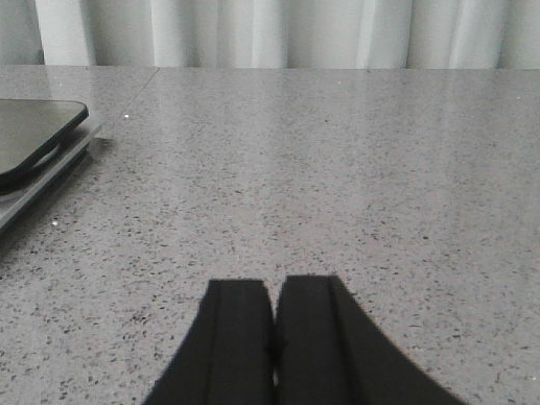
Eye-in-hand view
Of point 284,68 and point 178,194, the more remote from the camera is point 284,68.
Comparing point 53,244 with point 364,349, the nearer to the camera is point 364,349.
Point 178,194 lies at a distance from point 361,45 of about 43 cm.
